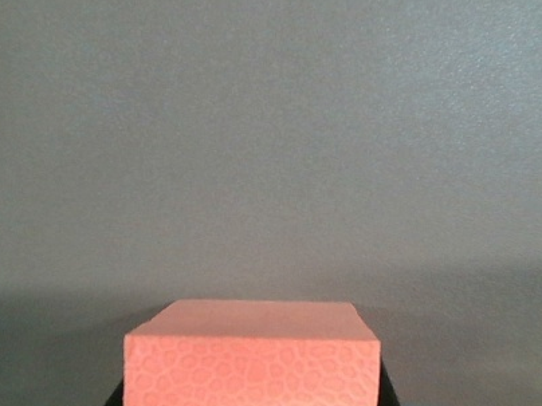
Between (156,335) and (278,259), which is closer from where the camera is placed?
(156,335)

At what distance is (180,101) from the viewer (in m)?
0.18

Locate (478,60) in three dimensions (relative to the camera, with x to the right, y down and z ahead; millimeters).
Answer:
(72, -50, 175)

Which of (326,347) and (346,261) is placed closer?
(326,347)

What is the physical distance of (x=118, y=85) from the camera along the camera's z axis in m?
0.18

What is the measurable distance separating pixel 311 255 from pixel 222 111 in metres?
0.06

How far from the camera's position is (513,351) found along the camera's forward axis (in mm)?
180

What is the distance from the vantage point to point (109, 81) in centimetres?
18.1

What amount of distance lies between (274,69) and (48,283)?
10.8 cm

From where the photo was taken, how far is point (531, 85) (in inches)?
6.90

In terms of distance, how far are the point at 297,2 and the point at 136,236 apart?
0.10 meters

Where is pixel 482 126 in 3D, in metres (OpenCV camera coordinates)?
(0.074, -0.027, 0.176)

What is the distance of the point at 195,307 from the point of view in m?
0.17

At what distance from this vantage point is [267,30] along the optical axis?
0.18 m

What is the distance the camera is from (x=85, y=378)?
7.29 inches

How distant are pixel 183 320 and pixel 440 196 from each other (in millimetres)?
96

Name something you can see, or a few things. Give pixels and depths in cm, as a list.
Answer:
- orange block [251,375]: 11.9 cm
